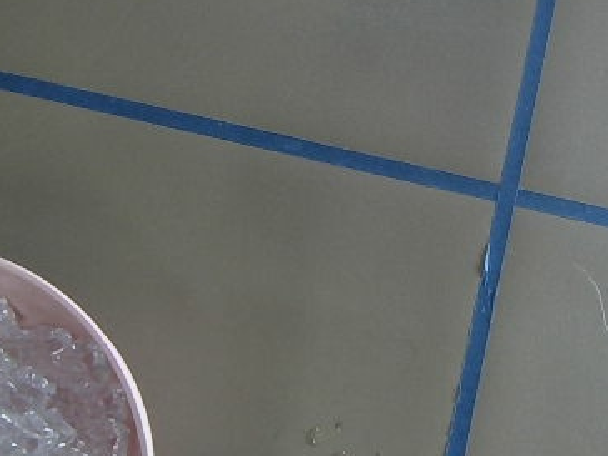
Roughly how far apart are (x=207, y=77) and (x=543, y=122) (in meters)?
0.19

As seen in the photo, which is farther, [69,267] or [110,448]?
[69,267]

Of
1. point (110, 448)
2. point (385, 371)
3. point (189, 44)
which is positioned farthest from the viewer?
point (189, 44)

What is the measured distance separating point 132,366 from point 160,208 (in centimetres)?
8.4

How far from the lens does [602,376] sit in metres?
0.40

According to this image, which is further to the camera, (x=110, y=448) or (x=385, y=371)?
(x=385, y=371)

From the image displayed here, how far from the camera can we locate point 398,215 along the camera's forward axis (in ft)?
1.36

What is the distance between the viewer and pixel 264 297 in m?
0.41

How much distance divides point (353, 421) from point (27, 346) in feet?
0.54

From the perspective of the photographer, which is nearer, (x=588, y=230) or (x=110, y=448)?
(x=110, y=448)

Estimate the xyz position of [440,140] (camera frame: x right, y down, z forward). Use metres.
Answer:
(0.075, -0.048, 0.419)

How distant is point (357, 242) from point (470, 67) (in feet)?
0.39

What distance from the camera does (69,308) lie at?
0.32 meters

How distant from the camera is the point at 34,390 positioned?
0.37 metres

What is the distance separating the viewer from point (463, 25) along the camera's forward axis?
428 mm

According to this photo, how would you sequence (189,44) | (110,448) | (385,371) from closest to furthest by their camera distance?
(110,448) → (385,371) → (189,44)

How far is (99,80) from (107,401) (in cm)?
17.4

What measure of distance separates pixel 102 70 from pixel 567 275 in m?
0.28

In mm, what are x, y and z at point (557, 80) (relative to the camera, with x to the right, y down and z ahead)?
(142, -83, 422)

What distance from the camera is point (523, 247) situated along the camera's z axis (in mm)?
410

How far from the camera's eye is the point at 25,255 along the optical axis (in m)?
0.42

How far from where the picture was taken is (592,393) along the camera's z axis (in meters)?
0.40

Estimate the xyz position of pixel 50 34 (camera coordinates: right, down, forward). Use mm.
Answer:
(-139, -107, 435)
